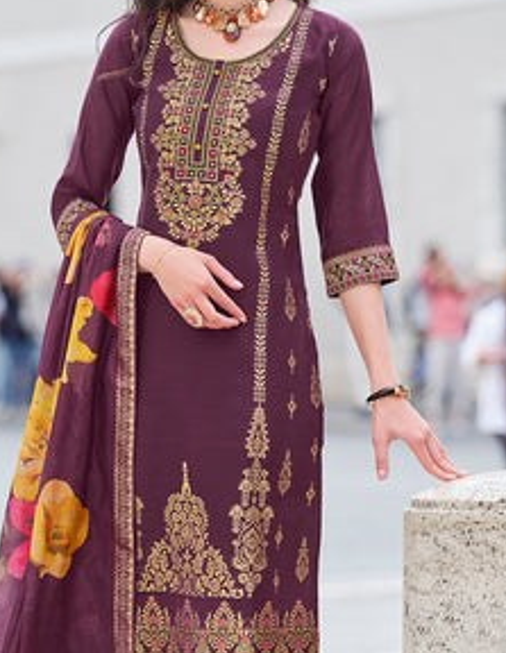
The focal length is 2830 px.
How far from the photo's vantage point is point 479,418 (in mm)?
12180

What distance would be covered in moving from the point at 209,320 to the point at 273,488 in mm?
310

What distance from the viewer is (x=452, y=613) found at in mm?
4569

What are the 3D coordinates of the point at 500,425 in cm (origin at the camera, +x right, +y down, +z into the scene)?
(105, 42, 1208)

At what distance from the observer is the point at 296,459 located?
4.73 metres

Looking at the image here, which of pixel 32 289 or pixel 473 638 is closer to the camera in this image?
pixel 473 638

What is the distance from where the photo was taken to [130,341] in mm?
4746

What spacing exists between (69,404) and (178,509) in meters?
0.26

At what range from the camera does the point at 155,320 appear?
4.76 meters

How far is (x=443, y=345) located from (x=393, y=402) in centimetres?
2008

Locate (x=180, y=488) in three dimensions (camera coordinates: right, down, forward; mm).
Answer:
(-121, 271, 4727)

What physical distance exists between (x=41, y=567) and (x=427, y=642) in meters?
0.69

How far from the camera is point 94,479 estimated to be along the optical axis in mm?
4827

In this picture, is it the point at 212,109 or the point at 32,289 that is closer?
the point at 212,109

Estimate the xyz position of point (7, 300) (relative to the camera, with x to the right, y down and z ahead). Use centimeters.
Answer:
(-261, -28, 3001)

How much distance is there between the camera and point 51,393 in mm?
4857

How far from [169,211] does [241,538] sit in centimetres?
56

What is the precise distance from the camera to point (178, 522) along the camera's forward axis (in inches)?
186

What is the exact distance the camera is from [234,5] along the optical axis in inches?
190

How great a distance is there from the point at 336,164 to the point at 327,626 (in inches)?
220
